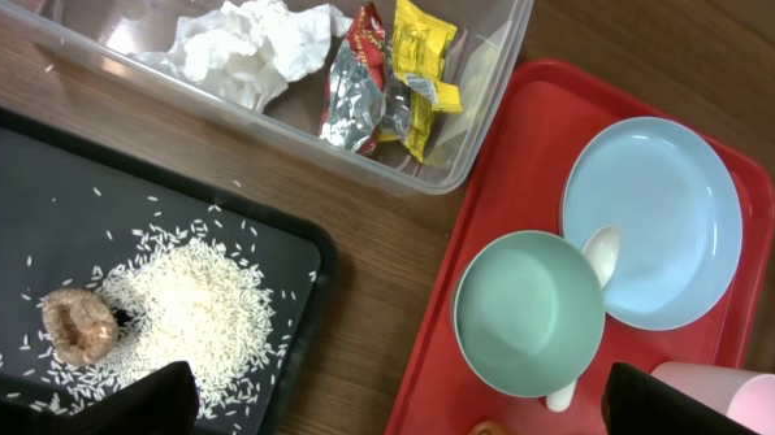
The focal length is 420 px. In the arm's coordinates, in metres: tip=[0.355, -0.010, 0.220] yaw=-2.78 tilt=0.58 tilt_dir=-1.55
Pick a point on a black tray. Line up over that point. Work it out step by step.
Black tray: at (52, 218)
Spot straight below the gripper: (336, 304)
Error right in the picture: about -0.192 m
Error up in the picture: about 0.058 m
Picture right, in the arm's axes = (cos(yaw), sin(yaw)) = (cos(-2.78), sin(-2.78)) = (-0.935, -0.354)
Picture up, in the arm's axes = (-sin(yaw), cos(yaw)) = (0.354, -0.935)
Move = error right * picture right + error up * picture up = -0.192 * (-0.935, -0.354) + 0.058 * (0.354, -0.935) = (0.200, 0.014) m
Goal = tip + move = (0.355, -0.010) + (0.200, 0.014) = (0.555, 0.004) m
Length of the move = sqrt(0.200^2 + 0.014^2) = 0.200 m
Lined up to begin with (within 0.02 m)? 0.200 >= 0.02, so no
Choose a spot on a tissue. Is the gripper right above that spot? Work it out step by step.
Tissue: at (254, 46)
Spot straight below the gripper: (336, 304)
Error right in the picture: about -0.059 m
Error up in the picture: about 0.166 m
Picture right, in the arm's axes = (cos(yaw), sin(yaw)) = (cos(-2.78), sin(-2.78)) = (-0.935, -0.354)
Picture up, in the arm's axes = (-sin(yaw), cos(yaw)) = (0.354, -0.935)
Move = error right * picture right + error up * picture up = -0.059 * (-0.935, -0.354) + 0.166 * (0.354, -0.935) = (0.114, -0.134) m
Goal = tip + move = (0.355, -0.010) + (0.114, -0.134) = (0.469, -0.144) m
Length of the move = sqrt(0.114^2 + (-0.134)^2) = 0.176 m
Lined up (within 0.02 m)? 0.176 >= 0.02, so no
